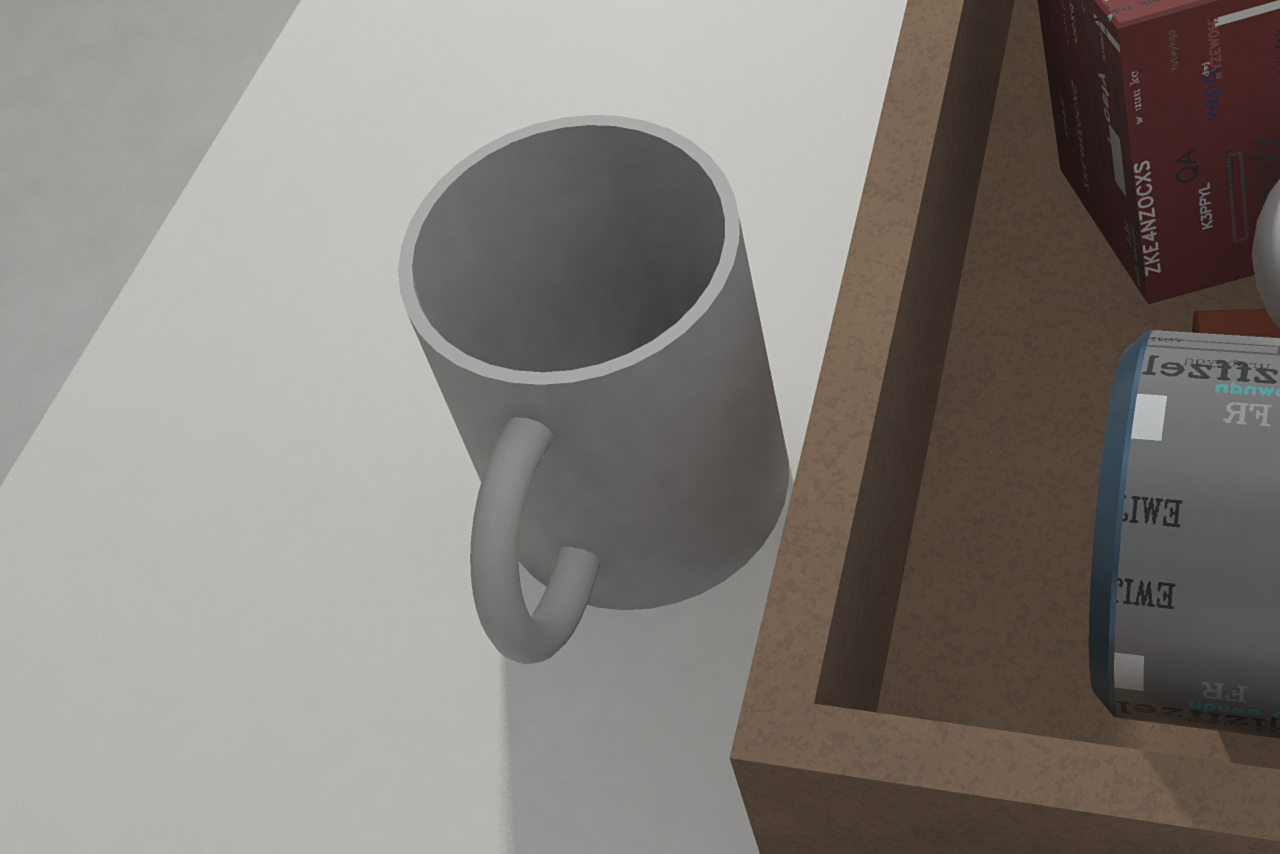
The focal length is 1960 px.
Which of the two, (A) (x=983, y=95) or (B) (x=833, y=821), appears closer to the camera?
(B) (x=833, y=821)

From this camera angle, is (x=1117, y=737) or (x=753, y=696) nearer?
(x=753, y=696)

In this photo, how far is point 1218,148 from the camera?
43.4cm

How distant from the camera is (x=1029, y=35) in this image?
0.541m

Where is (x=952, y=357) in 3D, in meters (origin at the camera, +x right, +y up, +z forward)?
(0.077, 0.017, 0.484)

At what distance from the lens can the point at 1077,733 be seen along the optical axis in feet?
1.383

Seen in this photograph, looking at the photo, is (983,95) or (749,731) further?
(983,95)

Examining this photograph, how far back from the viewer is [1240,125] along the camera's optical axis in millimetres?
432

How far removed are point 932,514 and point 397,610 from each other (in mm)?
130

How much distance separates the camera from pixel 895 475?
1.392 feet

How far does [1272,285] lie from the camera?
0.409 m

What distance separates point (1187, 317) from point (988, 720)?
11.9cm

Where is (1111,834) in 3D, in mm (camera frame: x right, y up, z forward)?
(82, -71, 341)

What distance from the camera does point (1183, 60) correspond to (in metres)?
0.421

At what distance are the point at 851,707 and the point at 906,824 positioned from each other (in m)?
0.043

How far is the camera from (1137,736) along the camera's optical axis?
0.419 metres

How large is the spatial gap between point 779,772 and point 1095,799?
0.056 metres
